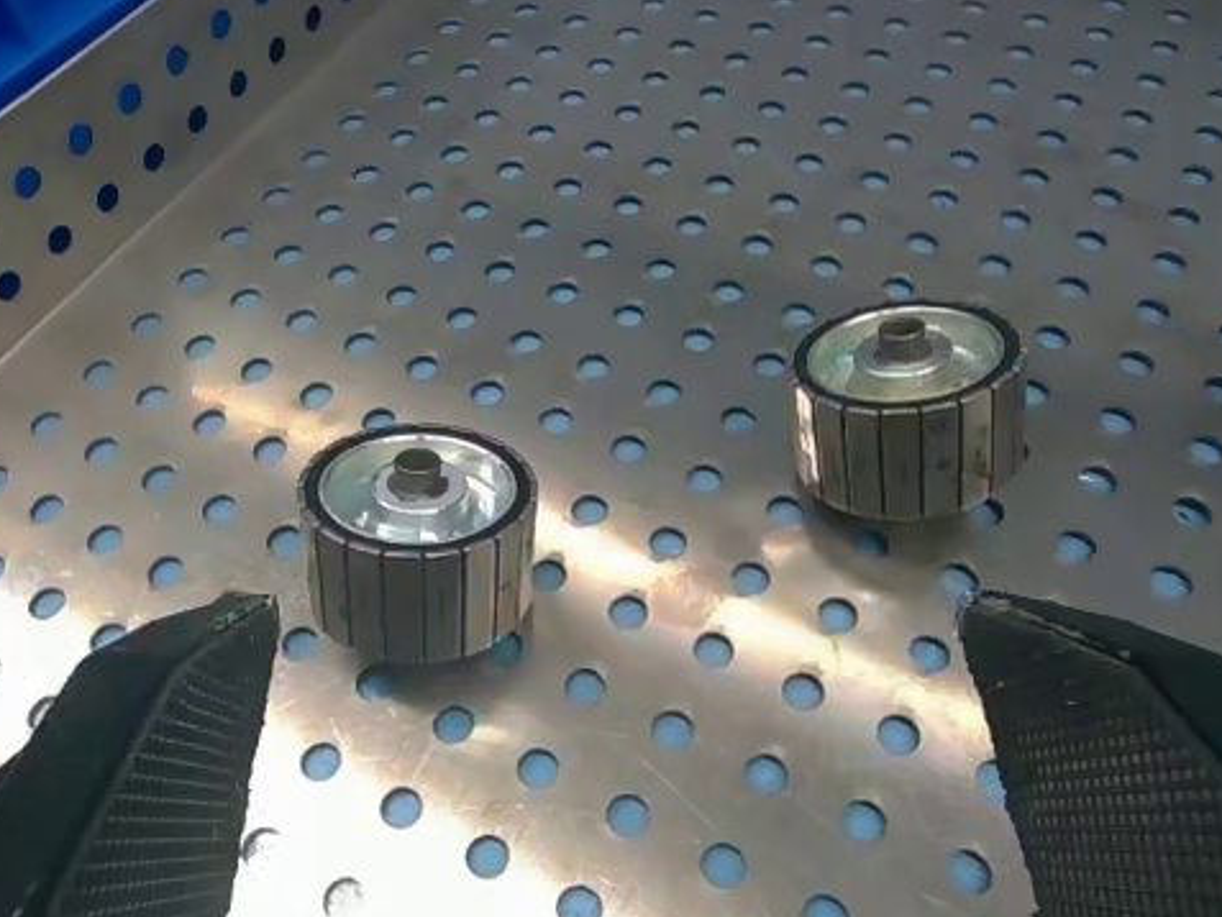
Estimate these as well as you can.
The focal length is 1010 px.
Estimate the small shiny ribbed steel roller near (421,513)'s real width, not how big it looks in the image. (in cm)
About 3.7 centimeters across.

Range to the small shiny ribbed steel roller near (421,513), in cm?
Around 16.2 centimeters.

